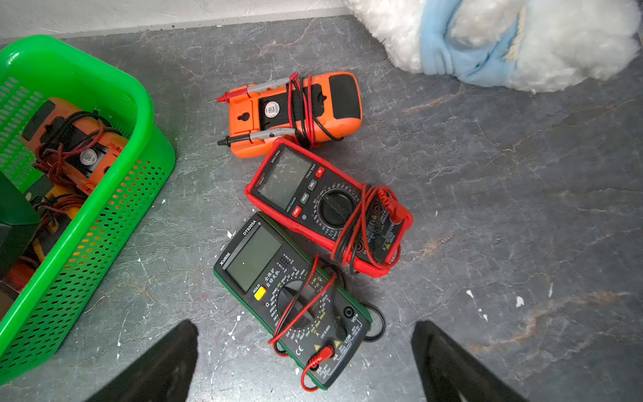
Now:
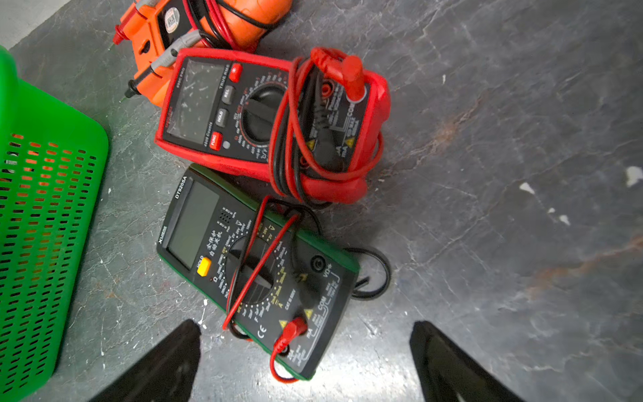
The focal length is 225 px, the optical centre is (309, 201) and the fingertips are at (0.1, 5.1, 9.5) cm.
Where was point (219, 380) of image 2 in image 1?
[237, 384]
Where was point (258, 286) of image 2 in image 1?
[303, 317]
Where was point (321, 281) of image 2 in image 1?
[349, 324]
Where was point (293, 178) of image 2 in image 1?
[349, 256]
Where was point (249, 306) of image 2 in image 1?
[292, 330]
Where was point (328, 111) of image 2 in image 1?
[377, 222]
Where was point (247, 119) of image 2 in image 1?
[322, 206]
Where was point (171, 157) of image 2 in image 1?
[232, 195]
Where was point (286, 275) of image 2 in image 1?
[325, 315]
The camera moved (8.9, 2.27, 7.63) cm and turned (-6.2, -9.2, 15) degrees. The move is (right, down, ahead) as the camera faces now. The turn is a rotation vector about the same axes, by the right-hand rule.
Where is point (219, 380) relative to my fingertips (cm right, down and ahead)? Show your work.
In image 1: (237, 384)
Lens distortion: small
Corrected for the turn = (237, 384) rotated by (6.2, 9.2, -15) degrees = (320, 350)
Parallax in x = 320 − 219 = 101 px
Pixels from centre = 320 − 309 = 11 px
Depth = (focal length × move right − pixels from centre × move ahead) ÷ parallax = (225 × 8.9 − 11 × 7.63) ÷ 101 = (2002.5 − 83.93) ÷ 101 = 1918.57 ÷ 101 = 19.0 cm
Right of the camera ≈ -7.6 cm
Down from the camera ≈ 14.1 cm
Offset = (right, down, depth) − fingertips = (-7.6, 14.1, 19.0) − (0.1, 5.1, 9.5) = (-7.7, 9.0, 9.5) cm
Between the fingers? no
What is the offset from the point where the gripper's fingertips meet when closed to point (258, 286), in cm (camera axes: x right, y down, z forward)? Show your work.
In image 1: (303, 317)
Lens distortion: small
Corrected for the turn = (303, 317) rotated by (6.2, 9.2, -15) degrees = (365, 283)
Parallax in x = 365 − 258 = 107 px
Pixels from centre = 365 − 309 = 56 px
Depth = (focal length × move right − pixels from centre × move ahead) ÷ parallax = (225 × 8.9 − 56 × 7.63) ÷ 107 = (2002.5 − 427.28) ÷ 107 = 1575.22 ÷ 107 = 14.7 cm
Right of the camera ≈ -3.3 cm
Down from the camera ≈ 5.2 cm
Offset = (right, down, depth) − fingertips = (-3.3, 5.2, 14.7) − (0.1, 5.1, 9.5) = (-3.4, 0.1, 5.2) cm
Between the fingers? no
